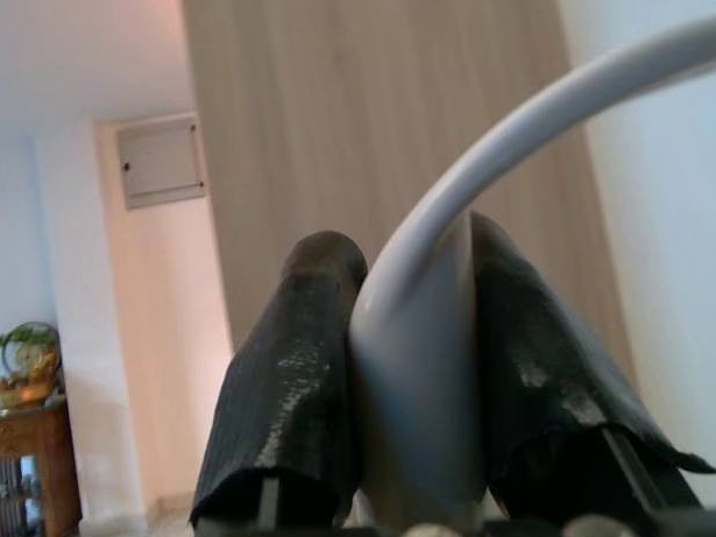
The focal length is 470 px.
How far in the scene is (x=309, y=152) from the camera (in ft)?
1.700

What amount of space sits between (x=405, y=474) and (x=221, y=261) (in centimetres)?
48.6

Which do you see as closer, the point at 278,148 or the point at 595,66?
the point at 595,66

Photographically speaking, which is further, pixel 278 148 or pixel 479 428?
pixel 278 148

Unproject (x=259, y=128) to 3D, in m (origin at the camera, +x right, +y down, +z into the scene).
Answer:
(-0.110, -0.155, 0.518)

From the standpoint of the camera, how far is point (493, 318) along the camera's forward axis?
0.205ft

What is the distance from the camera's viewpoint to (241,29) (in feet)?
1.704

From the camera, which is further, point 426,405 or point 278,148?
point 278,148

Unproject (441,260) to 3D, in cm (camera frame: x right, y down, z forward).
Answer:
(1.1, -0.1, 6.0)

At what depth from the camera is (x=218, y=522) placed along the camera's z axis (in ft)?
0.226

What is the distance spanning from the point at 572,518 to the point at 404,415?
3.3 centimetres

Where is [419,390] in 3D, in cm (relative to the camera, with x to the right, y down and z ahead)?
(0.8, 1.6, 6.2)

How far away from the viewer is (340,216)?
1.718 feet

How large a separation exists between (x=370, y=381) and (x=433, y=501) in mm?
21

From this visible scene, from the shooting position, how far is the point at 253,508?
68 mm

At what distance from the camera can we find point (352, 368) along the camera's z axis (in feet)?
0.208

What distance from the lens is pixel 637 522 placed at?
0.064 m

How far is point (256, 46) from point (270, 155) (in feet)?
0.406

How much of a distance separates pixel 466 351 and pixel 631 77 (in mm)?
52

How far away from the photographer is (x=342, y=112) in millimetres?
515
